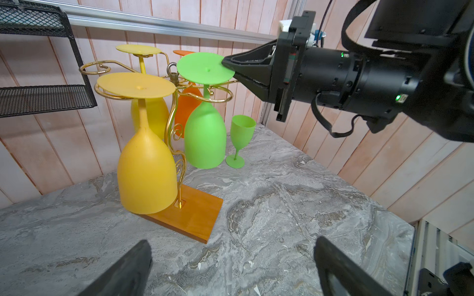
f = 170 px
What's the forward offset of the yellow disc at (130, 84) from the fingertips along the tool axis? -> 12.4 centimetres
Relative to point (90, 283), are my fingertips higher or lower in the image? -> Higher
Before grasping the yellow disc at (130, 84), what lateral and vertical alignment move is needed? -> Left 10.7 centimetres, up 6.8 centimetres
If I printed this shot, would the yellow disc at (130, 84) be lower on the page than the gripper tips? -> No
